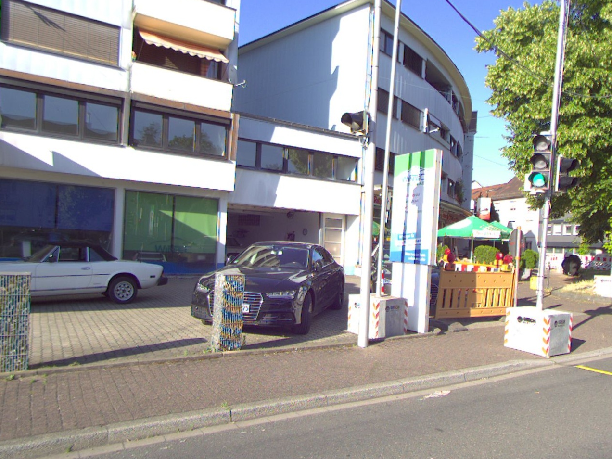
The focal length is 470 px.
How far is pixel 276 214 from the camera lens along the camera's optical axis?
81.8 ft

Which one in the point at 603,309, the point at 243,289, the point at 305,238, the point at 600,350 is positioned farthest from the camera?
the point at 305,238

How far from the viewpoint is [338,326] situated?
26.3ft

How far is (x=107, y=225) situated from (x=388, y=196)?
36.5ft

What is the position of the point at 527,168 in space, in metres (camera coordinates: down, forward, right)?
(-0.91, 7.35, 3.45)

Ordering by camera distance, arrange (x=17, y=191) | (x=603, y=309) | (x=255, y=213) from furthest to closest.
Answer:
(x=255, y=213) > (x=17, y=191) > (x=603, y=309)

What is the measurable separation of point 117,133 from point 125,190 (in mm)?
1889

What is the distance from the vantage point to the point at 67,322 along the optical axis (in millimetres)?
7636

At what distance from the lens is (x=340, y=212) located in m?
21.5

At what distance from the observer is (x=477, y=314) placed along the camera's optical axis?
33.7 ft

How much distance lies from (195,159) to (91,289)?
761cm

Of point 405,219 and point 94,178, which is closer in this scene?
point 405,219

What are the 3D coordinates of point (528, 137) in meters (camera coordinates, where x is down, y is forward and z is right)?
(-1.37, 7.35, 3.46)

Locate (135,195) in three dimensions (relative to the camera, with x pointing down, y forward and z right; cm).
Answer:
(-114, 1656, -589)

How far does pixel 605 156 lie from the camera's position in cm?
1588

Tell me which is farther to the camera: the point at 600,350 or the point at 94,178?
the point at 94,178

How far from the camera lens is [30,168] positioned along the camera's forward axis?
1490 cm

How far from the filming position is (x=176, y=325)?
24.5ft

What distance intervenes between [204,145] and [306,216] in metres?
6.19

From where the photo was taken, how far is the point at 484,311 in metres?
9.86

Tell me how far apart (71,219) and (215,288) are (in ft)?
38.0

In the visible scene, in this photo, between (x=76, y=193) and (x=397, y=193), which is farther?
(x=76, y=193)

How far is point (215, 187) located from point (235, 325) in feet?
35.7
